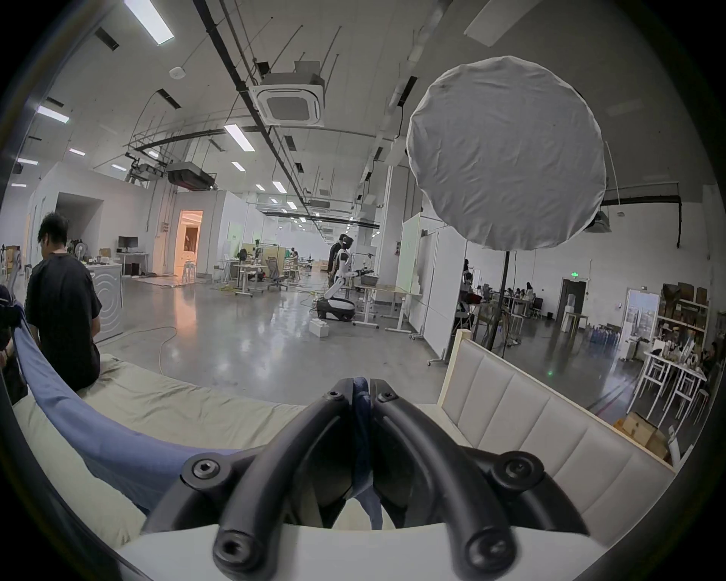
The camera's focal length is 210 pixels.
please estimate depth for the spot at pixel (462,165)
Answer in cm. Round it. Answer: About 70 centimeters.
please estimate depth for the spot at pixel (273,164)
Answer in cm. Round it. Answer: About 591 centimeters.
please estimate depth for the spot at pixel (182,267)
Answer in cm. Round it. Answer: About 543 centimeters.
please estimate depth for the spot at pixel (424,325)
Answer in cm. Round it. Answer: About 333 centimeters.
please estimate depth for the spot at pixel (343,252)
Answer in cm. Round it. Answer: About 380 centimeters.
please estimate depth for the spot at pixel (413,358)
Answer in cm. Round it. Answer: About 263 centimeters.
